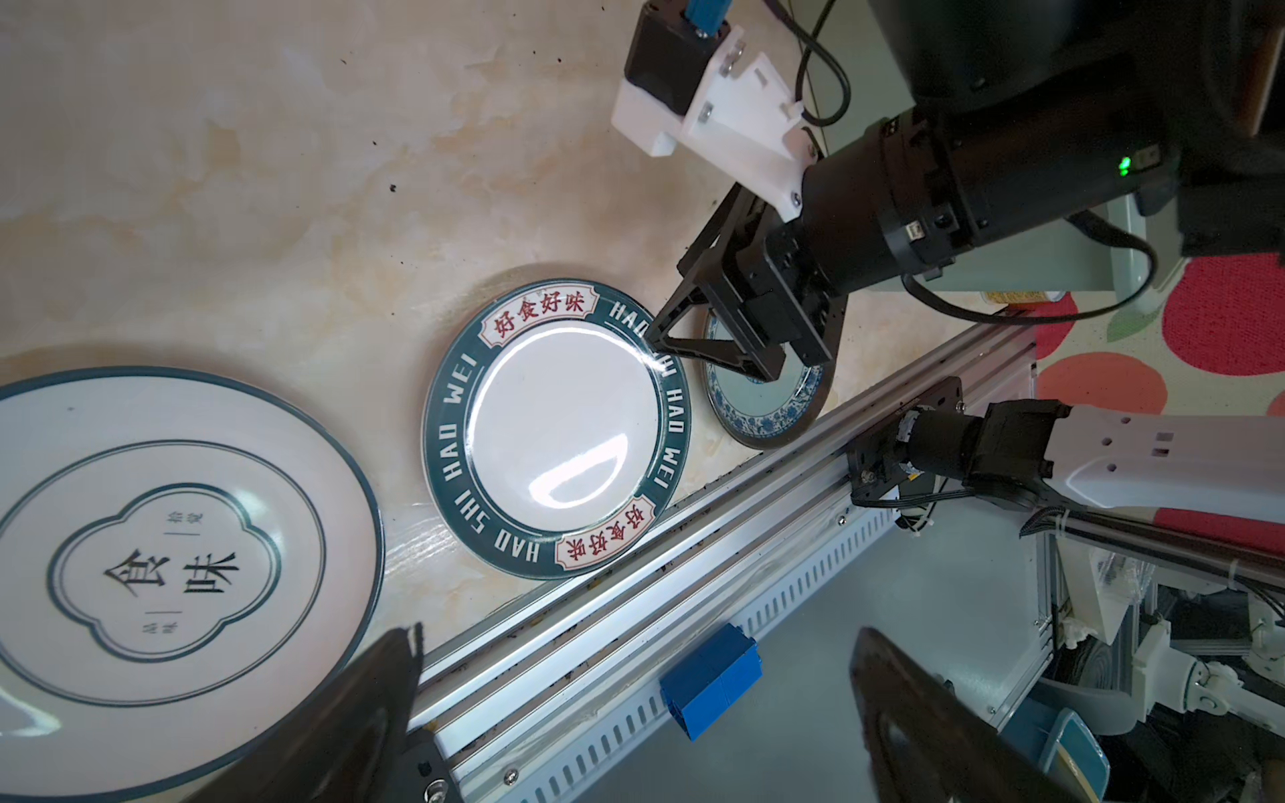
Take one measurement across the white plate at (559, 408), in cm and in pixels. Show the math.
Actual span ≈ 18.8 cm
Edges: (482, 311), (627, 547)
Apparent span = √((627 - 482)² + (547 - 311)²) = 277 px
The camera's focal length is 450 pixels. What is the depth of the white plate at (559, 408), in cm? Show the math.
Depth = focal length × actual span / apparent span = 450 × 18.8 / 277 = 30.5 cm
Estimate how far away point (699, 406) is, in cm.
36.2
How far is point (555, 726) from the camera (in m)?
0.326
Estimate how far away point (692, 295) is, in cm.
24.0
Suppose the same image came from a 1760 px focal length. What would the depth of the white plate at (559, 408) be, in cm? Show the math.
Depth = focal length × actual span / apparent span = 1760 × 18.8 / 277 = 119.5 cm
